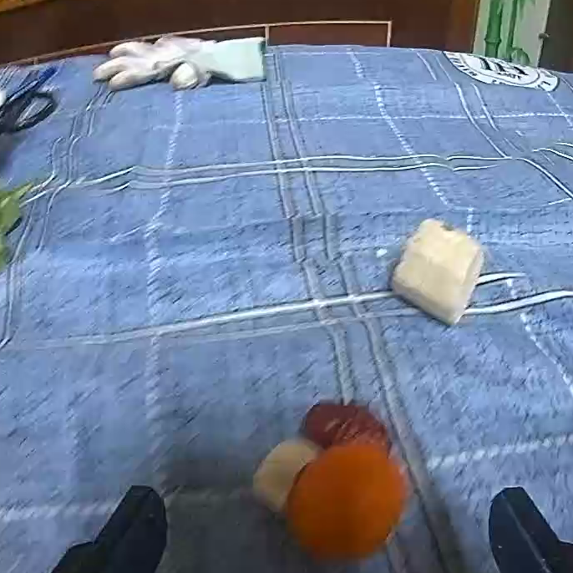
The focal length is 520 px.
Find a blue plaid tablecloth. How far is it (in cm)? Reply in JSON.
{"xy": [209, 259], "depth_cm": 23.2}
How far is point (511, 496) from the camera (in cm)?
10.7
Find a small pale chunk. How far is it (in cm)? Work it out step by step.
Location: (281, 472)
Edge pixels: (262, 502), (302, 437)
Span in the image = sqrt((302 - 262)**2 + (502 - 437)**2) = 76 px
Physical span ~ 2.3 cm
Distance = focal length * physical span / span in the image = 520 * 2.3 / 76 = 15.7 cm
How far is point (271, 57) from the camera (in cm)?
43.2
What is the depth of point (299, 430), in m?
0.174
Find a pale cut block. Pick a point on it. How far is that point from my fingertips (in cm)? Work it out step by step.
Where the fingertips would meet: at (327, 489), depth ~ 13.1 cm
Pale cut block: at (438, 269), depth ~ 19.7 cm
Ahead = object depth - fingertip depth = 19.7 - 13.1 = 6.6 cm
Right of the fingertips ~ 4.4 cm
Down from the fingertips ~ -6.8 cm
Straight-line distance = sqrt(ahead**2 + right**2 + down**2) = sqrt(6.6**2 + 4.4**2 + (-6.8)**2) = 10.4 cm
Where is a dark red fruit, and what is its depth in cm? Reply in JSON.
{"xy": [347, 423], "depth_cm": 16.5}
